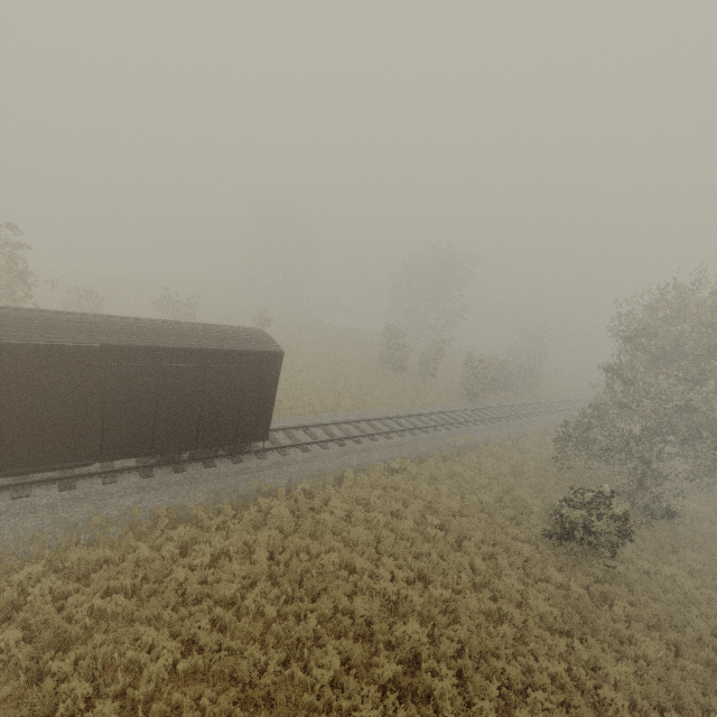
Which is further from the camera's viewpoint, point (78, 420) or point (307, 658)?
point (78, 420)

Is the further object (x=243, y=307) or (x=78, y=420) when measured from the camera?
(x=243, y=307)

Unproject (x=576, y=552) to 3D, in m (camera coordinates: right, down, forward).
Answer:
(8.86, 7.90, 14.57)

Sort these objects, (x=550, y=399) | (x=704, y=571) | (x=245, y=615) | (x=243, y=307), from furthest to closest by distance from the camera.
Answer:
(x=243, y=307) → (x=550, y=399) → (x=704, y=571) → (x=245, y=615)

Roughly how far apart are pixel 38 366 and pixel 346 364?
25.6m

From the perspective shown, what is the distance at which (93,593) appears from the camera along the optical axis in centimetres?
859

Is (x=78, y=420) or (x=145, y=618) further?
(x=78, y=420)

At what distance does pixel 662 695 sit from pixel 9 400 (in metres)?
18.3

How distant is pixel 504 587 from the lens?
1151cm

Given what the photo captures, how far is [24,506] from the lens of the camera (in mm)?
9898

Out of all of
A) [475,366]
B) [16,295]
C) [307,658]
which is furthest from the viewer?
[475,366]

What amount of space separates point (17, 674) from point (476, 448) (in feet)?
66.5

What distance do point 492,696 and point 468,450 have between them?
13676 millimetres

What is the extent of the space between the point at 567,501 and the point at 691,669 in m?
5.37

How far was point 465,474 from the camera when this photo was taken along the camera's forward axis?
59.6 ft

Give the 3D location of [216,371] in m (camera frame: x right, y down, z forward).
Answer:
(-4.68, 0.43, 11.84)

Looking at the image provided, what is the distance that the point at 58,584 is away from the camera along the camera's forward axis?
8.30 meters

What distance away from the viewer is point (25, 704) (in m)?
6.17

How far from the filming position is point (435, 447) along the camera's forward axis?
20031mm

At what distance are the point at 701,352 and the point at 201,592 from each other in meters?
20.9

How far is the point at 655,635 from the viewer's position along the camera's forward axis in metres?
11.1
